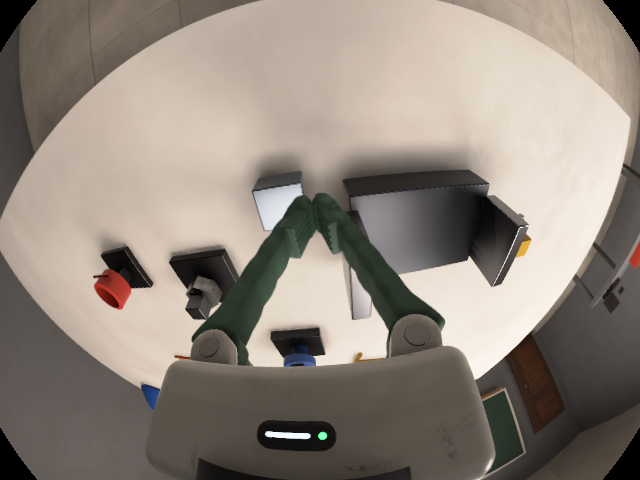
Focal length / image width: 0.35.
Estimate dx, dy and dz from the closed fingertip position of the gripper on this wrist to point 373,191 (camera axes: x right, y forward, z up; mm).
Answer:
(55, 31, 24)

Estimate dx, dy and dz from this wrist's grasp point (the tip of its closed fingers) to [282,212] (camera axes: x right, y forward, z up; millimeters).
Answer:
(-33, 47, 5)

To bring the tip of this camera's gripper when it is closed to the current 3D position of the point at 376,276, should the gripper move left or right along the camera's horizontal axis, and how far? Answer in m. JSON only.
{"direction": "right", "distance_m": 0.029}

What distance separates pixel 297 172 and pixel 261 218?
61 millimetres

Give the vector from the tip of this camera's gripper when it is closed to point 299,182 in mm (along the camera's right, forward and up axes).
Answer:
(-15, 29, 32)

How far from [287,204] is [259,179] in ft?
0.15

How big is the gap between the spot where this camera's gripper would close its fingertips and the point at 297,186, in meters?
0.04

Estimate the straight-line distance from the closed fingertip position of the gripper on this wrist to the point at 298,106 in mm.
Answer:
110

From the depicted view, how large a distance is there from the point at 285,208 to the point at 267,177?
42 mm

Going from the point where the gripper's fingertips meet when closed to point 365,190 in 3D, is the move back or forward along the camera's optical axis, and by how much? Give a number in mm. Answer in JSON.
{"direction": "forward", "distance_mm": 34}

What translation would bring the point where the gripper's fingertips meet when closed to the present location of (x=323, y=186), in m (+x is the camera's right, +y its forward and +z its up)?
(0.008, 0.069, 0.037)

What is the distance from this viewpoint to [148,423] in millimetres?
1278

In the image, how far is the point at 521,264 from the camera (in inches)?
14.28

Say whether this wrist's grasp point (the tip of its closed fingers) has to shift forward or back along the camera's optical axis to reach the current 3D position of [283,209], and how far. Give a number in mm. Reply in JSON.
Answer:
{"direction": "forward", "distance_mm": 45}

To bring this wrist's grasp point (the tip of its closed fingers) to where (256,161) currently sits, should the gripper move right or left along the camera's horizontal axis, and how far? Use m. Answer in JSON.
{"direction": "left", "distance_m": 0.063}

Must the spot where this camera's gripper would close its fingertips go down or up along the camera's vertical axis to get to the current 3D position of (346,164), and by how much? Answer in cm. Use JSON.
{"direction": "up", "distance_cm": 5.9}

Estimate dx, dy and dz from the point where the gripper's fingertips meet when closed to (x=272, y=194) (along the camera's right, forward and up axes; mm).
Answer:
(-41, 34, 22)

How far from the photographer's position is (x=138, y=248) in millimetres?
279

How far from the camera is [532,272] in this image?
390 mm

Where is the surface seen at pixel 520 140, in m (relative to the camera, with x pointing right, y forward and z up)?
(0.284, 0.203, 0.141)
